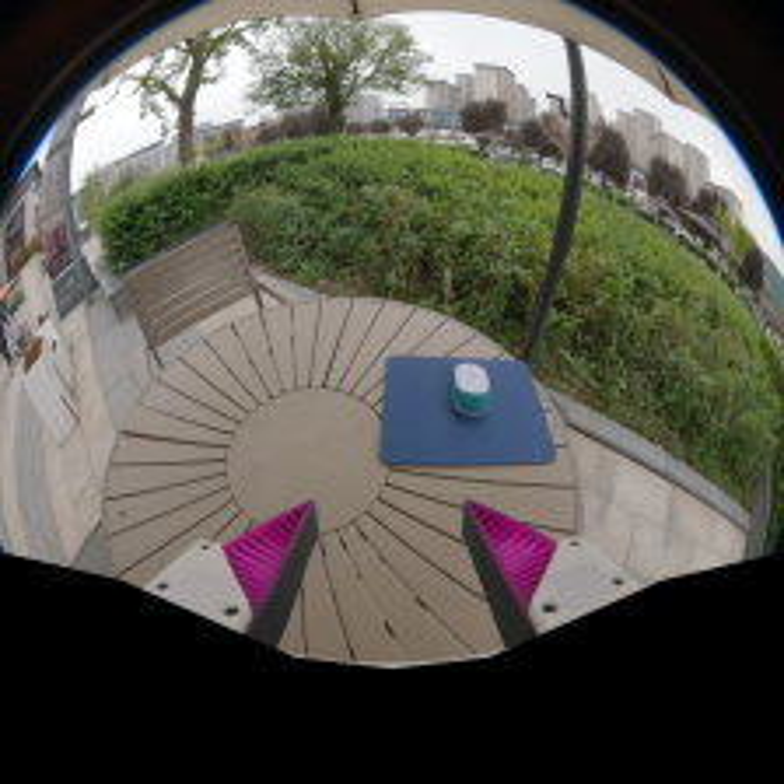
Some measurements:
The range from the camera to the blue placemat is 17.4 in.
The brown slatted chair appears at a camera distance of 33.9 in.
